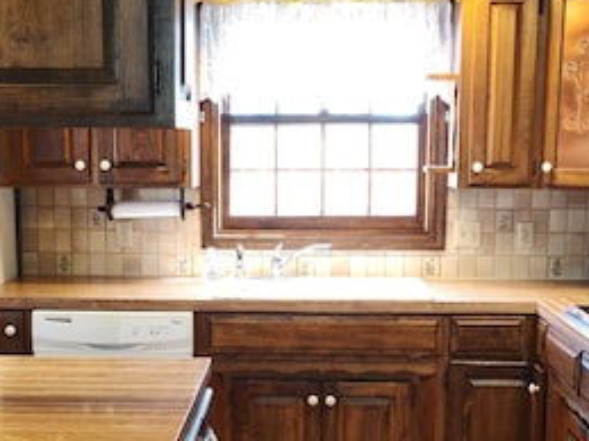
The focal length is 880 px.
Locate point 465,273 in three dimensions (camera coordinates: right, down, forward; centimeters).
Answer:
(74, 24, 388)

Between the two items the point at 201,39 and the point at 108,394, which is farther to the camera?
the point at 201,39

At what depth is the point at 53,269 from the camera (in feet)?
12.7

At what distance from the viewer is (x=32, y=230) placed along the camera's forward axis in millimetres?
3870

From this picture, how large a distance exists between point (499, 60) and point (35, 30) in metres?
2.20

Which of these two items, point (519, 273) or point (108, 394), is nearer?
point (108, 394)

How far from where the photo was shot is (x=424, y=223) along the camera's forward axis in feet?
12.8

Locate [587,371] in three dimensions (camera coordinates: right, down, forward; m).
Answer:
(0.91, 0.47, 2.77)

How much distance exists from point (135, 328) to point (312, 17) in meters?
1.44

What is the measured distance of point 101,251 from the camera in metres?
3.88

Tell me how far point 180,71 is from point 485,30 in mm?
1967

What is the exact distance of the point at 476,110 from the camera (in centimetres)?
354

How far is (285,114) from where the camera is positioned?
3.90 m

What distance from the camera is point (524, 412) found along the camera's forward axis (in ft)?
10.9

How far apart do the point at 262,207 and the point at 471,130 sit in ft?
3.19

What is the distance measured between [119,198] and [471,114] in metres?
1.50

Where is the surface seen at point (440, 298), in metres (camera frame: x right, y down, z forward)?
(0.54, 0.30, 3.34)

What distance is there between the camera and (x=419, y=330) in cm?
333

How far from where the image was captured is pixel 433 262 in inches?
153

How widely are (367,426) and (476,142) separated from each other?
1194mm
